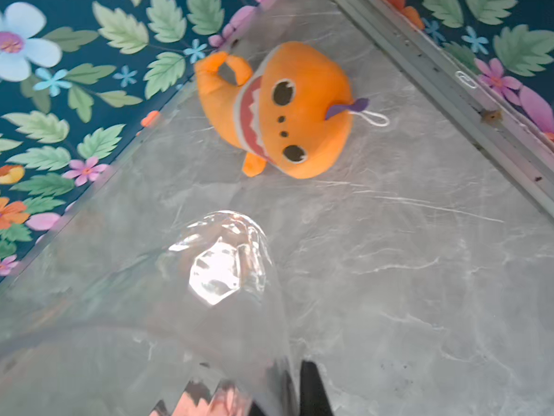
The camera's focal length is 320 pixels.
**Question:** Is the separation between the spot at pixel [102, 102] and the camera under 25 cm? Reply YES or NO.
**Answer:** NO

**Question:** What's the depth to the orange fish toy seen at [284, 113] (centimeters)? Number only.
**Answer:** 28.2

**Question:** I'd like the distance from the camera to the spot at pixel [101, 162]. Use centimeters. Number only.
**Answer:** 50.3

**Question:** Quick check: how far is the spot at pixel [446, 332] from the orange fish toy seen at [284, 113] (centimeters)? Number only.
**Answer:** 24.1

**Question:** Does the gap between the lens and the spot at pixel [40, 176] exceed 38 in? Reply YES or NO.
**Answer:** NO

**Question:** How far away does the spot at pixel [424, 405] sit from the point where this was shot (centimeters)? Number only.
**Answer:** 29.3

